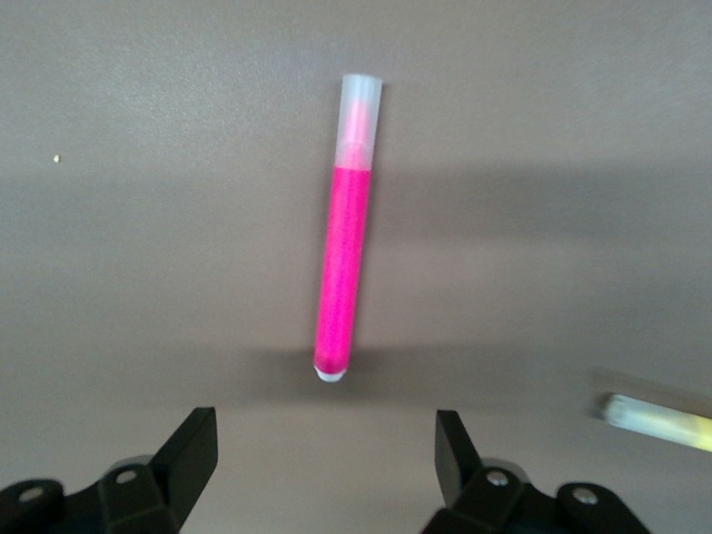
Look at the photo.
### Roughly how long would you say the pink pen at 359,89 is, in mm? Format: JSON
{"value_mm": 132}

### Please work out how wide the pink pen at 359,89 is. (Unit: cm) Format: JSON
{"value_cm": 1.6}

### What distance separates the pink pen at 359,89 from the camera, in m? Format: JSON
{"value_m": 0.169}

